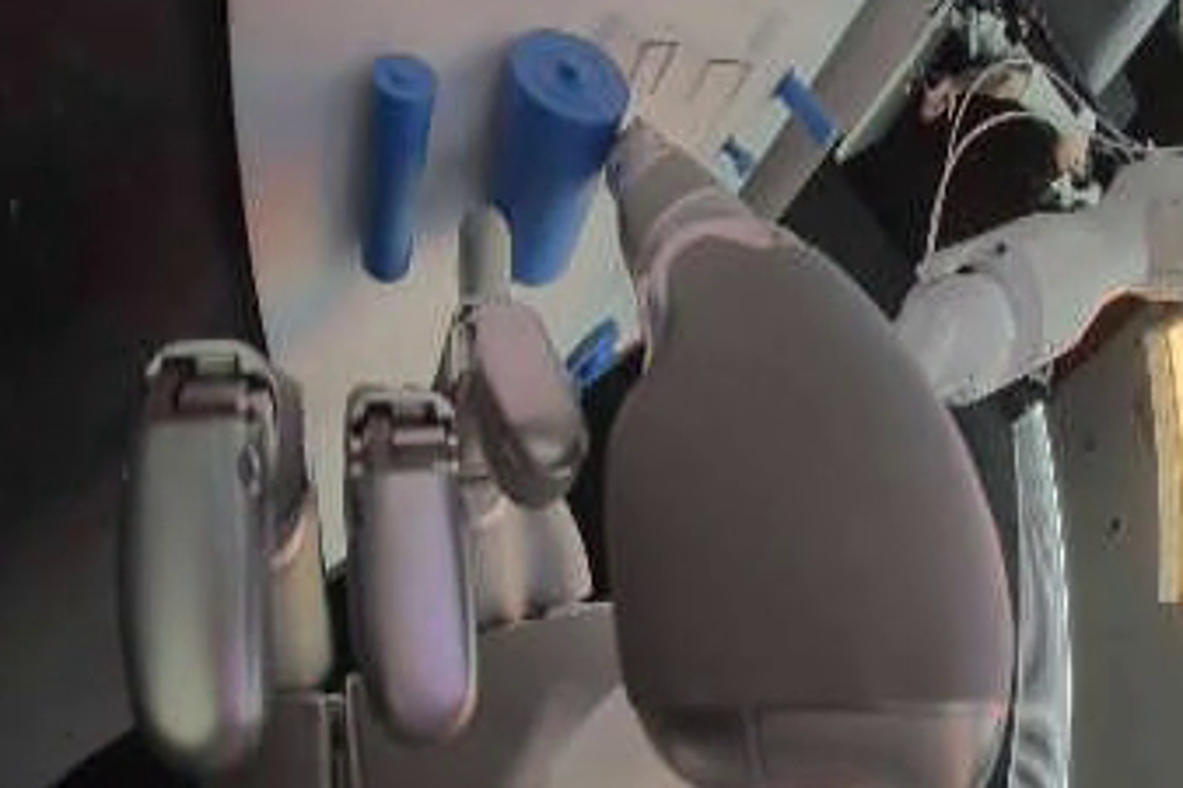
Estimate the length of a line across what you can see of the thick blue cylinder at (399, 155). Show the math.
Actual size: about 4.7 cm
Opposite edges: (392, 279), (405, 59)
Size in pixels = sqrt((405 - 392)^2 + (279 - 59)^2) = 220 px
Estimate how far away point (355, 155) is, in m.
0.10
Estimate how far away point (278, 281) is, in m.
0.11
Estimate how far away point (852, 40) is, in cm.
33.9
